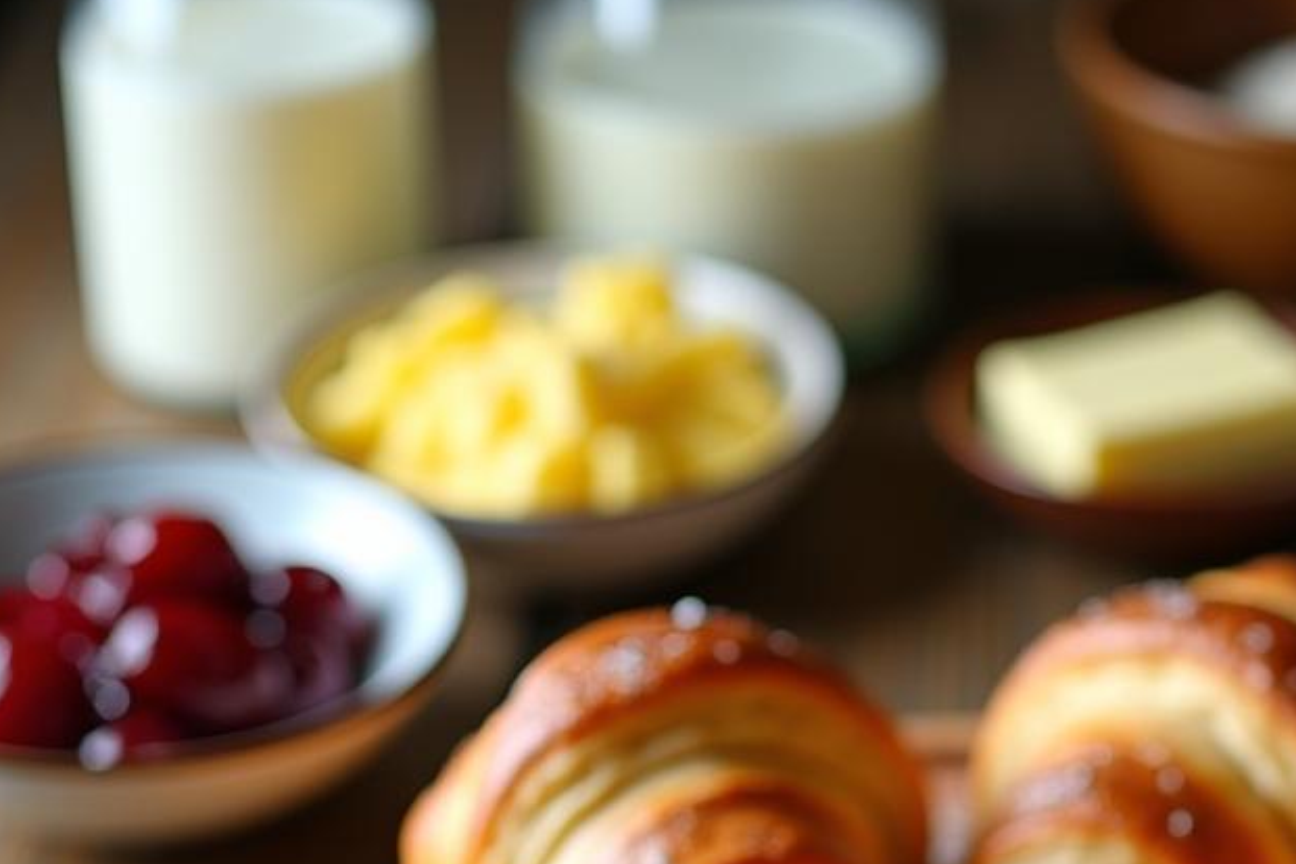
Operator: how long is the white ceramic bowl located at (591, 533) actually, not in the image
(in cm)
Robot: 12.6
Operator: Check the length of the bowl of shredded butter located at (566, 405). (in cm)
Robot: 12.8
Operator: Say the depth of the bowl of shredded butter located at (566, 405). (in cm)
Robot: 94.0
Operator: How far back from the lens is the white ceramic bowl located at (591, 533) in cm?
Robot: 93.2
